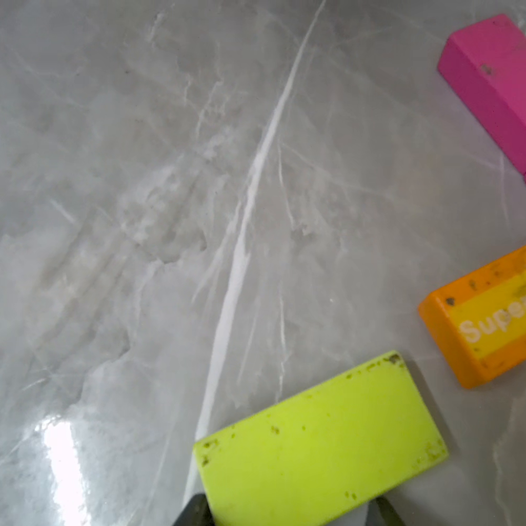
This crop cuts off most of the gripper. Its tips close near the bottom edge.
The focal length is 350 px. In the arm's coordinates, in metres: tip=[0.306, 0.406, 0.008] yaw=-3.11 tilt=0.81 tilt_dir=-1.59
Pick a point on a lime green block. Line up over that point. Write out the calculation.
Lime green block: pixel (309, 458)
Where the gripper would land: (291, 517)
Offset right in the image ≈ 0.004 m
Offset up in the image ≈ 0.014 m
Image right, in the arm's axes = (cos(yaw), sin(yaw)) = (cos(-3.11), sin(-3.11)) = (-1.000, -0.032)
Image up, in the arm's axes = (-sin(yaw), cos(yaw)) = (0.032, -1.000)
Move = offset right * image right + offset up * image up = 0.004 * (-1.000, -0.032) + 0.014 * (0.032, -1.000) = (-0.004, -0.014) m
Goal = tip + move = (0.306, 0.406) + (-0.004, -0.014) = (0.302, 0.392) m
Length of the move = sqrt((-0.004)^2 + (-0.014)^2) = 0.015 m
Lined up already (within 0.02 m)? 0.015 < 0.02, so yes
